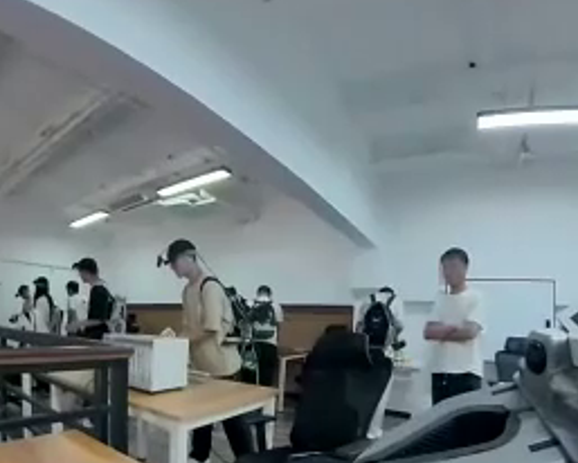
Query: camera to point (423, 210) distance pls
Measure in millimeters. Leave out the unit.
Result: 4412
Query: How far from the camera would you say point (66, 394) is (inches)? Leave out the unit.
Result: 59.2
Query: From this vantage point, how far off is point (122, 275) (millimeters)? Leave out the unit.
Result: 6142
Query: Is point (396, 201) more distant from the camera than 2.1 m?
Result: yes
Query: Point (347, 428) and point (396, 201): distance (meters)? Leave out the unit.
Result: 3.537
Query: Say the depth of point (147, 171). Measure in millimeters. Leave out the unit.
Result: 4812
